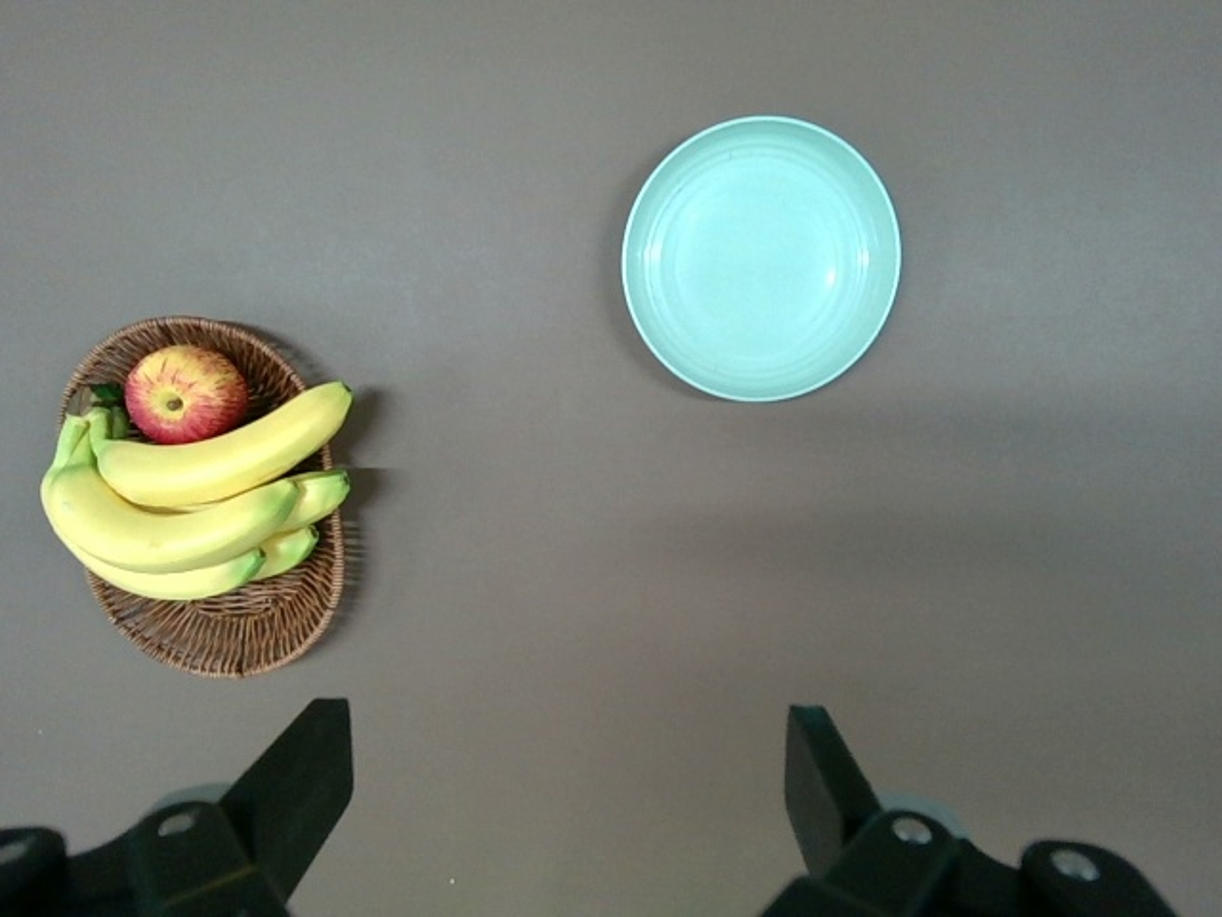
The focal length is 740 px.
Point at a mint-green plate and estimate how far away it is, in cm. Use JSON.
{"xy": [760, 239], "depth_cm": 54.5}
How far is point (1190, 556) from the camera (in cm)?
58.5
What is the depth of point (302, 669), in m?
0.61
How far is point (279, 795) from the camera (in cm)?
11.8
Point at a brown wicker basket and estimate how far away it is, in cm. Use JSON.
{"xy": [243, 631], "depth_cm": 59.0}
